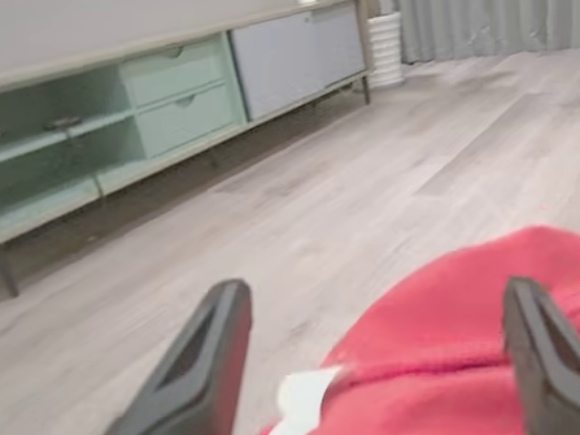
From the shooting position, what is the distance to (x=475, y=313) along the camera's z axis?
225mm

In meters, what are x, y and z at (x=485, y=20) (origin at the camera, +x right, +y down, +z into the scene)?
(1.147, -1.156, 3.648)

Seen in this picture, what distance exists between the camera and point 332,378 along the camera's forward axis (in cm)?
23.6

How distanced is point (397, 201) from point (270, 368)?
773 millimetres

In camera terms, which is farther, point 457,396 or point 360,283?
point 360,283

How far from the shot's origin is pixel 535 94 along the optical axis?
257.1 centimetres

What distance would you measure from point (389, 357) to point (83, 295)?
1426mm

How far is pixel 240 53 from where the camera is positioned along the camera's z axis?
2225 mm

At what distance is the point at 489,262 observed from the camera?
0.225 meters

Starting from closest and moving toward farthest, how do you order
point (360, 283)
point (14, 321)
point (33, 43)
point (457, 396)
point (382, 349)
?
point (457, 396) < point (382, 349) < point (360, 283) < point (14, 321) < point (33, 43)

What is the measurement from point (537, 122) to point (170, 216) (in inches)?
50.24

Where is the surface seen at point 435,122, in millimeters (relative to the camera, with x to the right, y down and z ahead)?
(568, -368, 2439)

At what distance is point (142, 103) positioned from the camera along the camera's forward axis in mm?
1945

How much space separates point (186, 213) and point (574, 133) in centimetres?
124.6

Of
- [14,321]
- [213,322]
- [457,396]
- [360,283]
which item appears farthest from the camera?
[14,321]

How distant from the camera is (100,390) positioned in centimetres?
114.9

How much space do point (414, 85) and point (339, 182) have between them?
4.899ft

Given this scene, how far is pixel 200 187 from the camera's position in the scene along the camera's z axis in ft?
7.323

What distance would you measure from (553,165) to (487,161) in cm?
22.0

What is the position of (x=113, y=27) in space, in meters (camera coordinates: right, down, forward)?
(-0.588, -0.640, 2.272)

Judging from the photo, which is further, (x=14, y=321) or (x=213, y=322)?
(x=14, y=321)

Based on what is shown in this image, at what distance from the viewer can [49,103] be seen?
75.63 inches

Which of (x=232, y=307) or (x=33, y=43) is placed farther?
(x=33, y=43)
